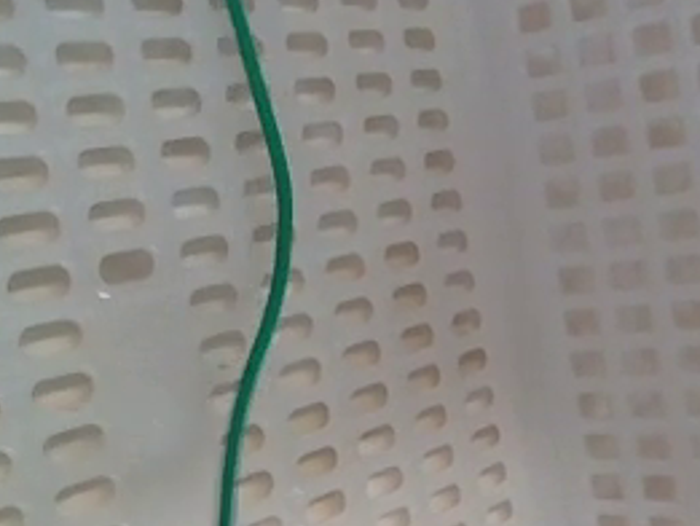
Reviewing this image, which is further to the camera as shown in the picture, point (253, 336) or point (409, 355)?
point (409, 355)

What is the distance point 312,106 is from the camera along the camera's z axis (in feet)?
0.74

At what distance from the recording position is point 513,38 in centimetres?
24.7

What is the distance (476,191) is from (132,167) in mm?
85

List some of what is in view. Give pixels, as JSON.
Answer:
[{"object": "green cable", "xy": [272, 293]}]

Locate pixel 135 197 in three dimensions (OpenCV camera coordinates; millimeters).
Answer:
(-38, -12, 202)

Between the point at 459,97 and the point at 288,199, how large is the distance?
0.06 meters

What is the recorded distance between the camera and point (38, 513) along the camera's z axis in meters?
0.19

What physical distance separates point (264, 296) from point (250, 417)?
0.079 ft

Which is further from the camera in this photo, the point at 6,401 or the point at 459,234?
the point at 459,234

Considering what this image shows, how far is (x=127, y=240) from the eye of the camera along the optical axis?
0.657 ft

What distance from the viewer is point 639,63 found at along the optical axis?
229 mm

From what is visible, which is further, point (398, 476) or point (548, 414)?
point (548, 414)

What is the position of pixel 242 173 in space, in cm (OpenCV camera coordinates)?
(-2.0, -1.8, 21.5)

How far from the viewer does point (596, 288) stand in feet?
0.80

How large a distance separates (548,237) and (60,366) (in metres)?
0.12

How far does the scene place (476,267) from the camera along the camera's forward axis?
0.821 feet

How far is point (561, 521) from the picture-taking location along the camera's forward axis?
260 millimetres
